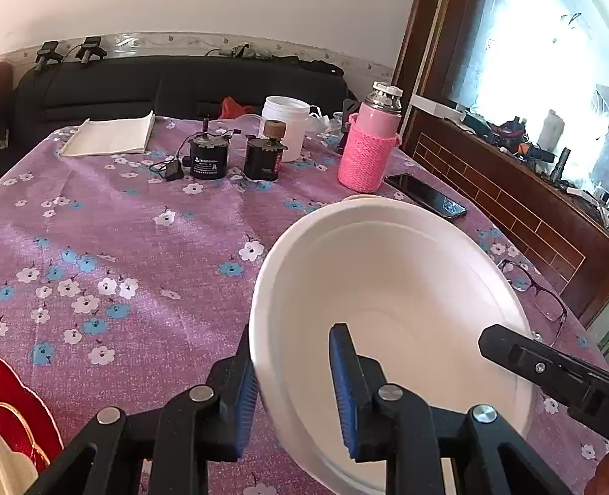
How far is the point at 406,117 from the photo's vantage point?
60.71 inches

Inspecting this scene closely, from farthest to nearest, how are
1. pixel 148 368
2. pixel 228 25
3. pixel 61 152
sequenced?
pixel 228 25, pixel 61 152, pixel 148 368

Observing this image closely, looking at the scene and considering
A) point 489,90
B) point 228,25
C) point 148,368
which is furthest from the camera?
point 228,25

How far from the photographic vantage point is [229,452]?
62mm

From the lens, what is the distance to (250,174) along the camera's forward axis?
18.68 inches

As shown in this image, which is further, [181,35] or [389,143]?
[181,35]

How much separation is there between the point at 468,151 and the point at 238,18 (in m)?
1.330

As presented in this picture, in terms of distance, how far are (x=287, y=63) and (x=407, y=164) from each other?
3.945 ft

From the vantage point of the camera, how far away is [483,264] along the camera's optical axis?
16.3cm

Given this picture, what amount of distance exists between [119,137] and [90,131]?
0.093 meters

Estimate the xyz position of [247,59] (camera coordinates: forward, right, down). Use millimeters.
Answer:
(1387, -290, -971)

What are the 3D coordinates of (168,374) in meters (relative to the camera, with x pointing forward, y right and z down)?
(0.198, -0.099, 0.092)

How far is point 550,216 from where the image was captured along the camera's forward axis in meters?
0.798

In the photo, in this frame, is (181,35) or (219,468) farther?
(181,35)

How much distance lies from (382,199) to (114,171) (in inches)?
17.13

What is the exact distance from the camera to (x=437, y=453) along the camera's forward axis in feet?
0.176

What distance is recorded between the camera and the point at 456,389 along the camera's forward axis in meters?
0.147

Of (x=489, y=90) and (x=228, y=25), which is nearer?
(x=489, y=90)

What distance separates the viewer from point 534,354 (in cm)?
11.6

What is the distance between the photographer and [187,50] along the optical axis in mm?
1335

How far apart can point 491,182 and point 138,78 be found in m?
1.591

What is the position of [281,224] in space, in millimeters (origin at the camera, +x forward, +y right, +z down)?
(383, -28, -28)

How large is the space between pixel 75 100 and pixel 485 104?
6.465ft
